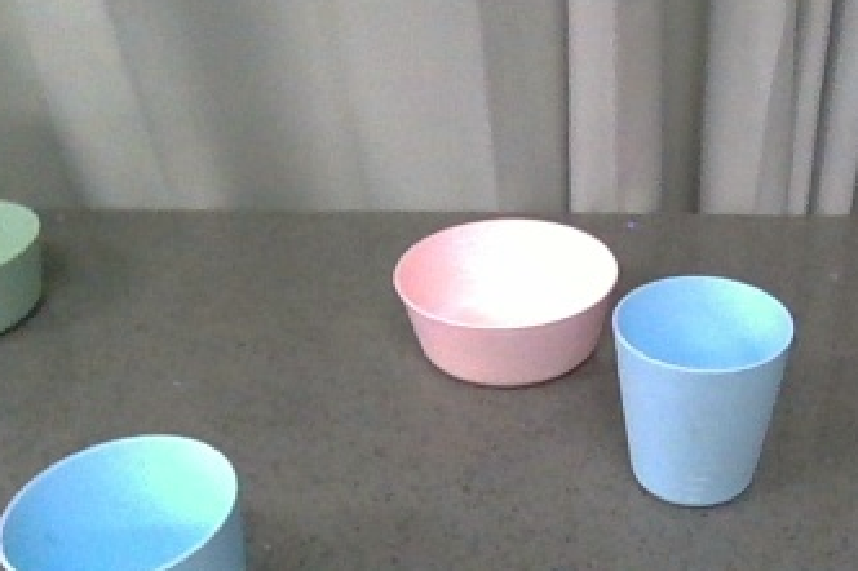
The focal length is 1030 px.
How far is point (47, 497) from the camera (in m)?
0.36
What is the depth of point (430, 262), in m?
0.60
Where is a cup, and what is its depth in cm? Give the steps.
Pixel: (704, 344)
Edge pixels: (704, 277), (704, 505)
Size in pixels = 505 - 277 = 228 px
True size ≈ 10.5 cm
Distance from the camera = focal length · true size / size in pixels = 1030 · 10.5 / 228 = 47.4 cm
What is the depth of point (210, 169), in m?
0.74
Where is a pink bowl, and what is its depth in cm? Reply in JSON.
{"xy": [502, 295], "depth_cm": 61.9}
